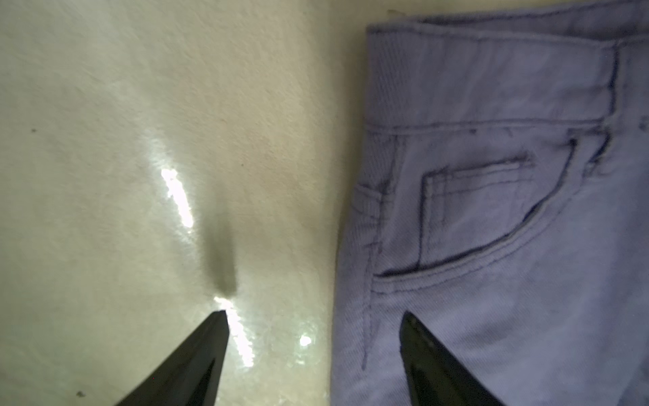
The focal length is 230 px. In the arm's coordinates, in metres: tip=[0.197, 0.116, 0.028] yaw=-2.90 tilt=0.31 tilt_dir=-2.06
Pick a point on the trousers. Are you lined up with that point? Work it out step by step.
Trousers: pixel (492, 210)
Spot straight below the gripper: (304, 296)
Gap right in the image ~ 0.087 m
Gap up in the image ~ 0.040 m
Image right, in the arm's axes = (cos(yaw), sin(yaw)) = (cos(-2.90), sin(-2.90)) = (-0.971, -0.239)
Image up, in the arm's axes = (-sin(yaw), cos(yaw)) = (0.239, -0.971)
Move = gap right * image right + gap up * image up = 0.087 * (-0.971, -0.239) + 0.040 * (0.239, -0.971) = (-0.075, -0.060) m
New position = tip + move = (0.197, 0.116) + (-0.075, -0.060) = (0.122, 0.056) m
Length of the move = sqrt((-0.075)**2 + (-0.060)**2) = 0.096 m
Lined up (within 0.02 m)? 0.096 >= 0.02, so no
